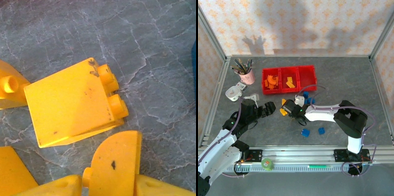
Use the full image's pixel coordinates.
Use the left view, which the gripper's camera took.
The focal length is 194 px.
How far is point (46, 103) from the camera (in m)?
0.09
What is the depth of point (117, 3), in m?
0.12
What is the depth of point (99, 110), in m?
0.09
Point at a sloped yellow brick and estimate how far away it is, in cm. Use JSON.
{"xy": [70, 108], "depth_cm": 8.9}
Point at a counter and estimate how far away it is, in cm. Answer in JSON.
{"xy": [158, 24], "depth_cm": 11.6}
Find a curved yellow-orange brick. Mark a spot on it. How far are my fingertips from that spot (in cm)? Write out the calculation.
Where the fingertips would meet: pixel (107, 183), depth ≈ 9.3 cm
Curved yellow-orange brick: pixel (114, 172), depth ≈ 8.1 cm
Ahead = object depth - fingertip depth = 8.1 - 9.3 = -1.2 cm
Right of the fingertips ≈ 0.3 cm
Down from the fingertips ≈ -0.9 cm
Straight-line distance = √(ahead² + right² + down²) = √((-1.2)² + 0.3² + (-0.9)²) = 1.5 cm
